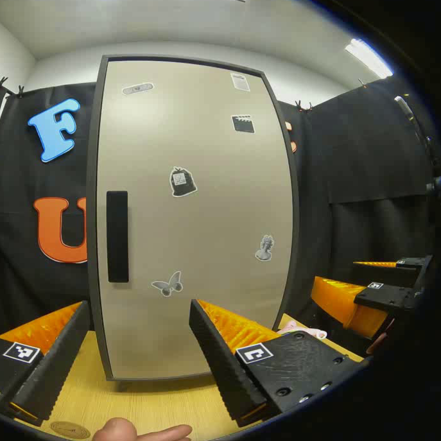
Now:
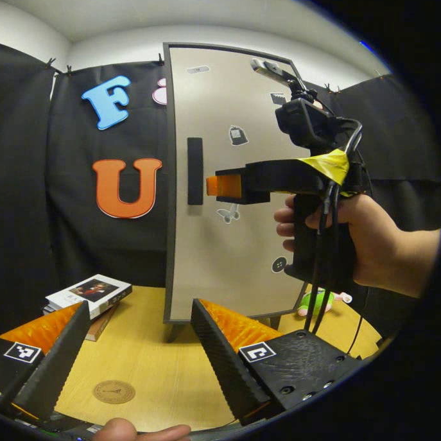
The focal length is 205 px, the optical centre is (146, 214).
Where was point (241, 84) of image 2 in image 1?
[194, 105]
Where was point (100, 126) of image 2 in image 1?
[44, 157]
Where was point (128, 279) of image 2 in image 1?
hidden
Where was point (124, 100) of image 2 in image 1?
[72, 127]
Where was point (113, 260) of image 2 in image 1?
[60, 305]
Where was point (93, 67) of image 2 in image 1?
[45, 88]
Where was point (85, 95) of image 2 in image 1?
[31, 120]
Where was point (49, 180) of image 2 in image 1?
out of view
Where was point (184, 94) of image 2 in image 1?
[117, 120]
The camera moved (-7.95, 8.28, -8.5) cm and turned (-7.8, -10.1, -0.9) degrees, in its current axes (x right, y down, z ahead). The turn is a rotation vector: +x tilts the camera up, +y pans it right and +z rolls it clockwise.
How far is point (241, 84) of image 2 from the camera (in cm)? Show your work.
Match in image 1: (194, 105)
Lens distortion: too large to triangulate
Estimated depth ≈ 34.0 cm
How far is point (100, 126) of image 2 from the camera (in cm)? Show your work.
Match in image 1: (44, 157)
Lens distortion: too large to triangulate
Estimated depth ≈ 88.3 cm
